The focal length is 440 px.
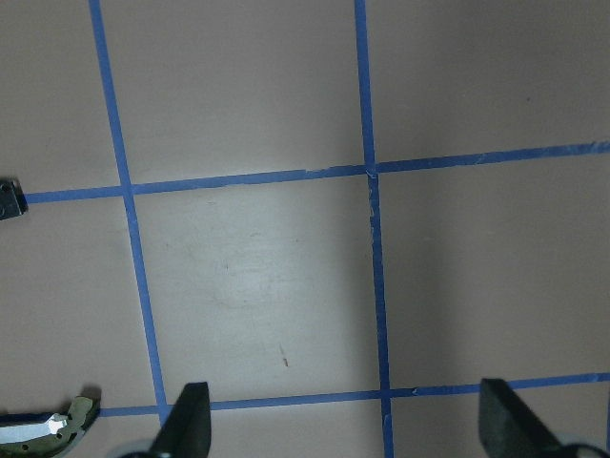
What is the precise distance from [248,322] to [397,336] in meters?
0.156

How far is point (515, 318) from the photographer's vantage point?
451mm

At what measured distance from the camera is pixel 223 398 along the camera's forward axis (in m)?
0.474

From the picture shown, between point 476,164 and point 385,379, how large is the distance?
0.239 meters

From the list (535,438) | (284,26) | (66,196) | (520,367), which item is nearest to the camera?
(535,438)

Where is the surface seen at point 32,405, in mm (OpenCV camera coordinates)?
(-302, 194, 479)

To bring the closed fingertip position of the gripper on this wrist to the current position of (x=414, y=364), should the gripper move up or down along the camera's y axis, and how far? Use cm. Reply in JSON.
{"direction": "down", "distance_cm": 8.5}

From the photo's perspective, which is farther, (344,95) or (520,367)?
(520,367)

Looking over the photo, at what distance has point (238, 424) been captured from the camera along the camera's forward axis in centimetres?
47.9

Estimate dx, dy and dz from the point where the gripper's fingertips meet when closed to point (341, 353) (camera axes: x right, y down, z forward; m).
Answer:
(0.022, 0.073, 0.301)

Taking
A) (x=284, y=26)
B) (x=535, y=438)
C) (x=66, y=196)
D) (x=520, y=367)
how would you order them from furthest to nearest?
1. (x=520, y=367)
2. (x=66, y=196)
3. (x=284, y=26)
4. (x=535, y=438)

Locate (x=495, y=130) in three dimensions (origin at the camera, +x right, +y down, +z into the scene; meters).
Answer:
(0.175, -0.092, 0.415)

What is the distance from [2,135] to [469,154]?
1.469 ft

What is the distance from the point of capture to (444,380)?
466 mm

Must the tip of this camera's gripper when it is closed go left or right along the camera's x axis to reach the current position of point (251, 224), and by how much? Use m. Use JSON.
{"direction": "left", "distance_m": 0.069}

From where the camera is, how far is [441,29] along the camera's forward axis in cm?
39.8

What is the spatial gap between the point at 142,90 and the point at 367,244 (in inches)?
10.23

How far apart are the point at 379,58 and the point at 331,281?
21.8cm

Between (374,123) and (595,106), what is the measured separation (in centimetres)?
20.6

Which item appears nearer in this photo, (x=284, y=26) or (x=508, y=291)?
(x=284, y=26)

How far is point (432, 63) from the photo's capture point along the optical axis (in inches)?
15.91

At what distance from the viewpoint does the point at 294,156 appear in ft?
1.385

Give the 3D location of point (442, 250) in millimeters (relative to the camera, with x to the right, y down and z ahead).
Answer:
(133, 22, 438)

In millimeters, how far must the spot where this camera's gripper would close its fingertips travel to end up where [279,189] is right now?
288

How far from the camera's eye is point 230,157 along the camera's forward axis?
423 mm

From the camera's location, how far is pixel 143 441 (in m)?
0.485

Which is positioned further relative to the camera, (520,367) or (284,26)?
(520,367)
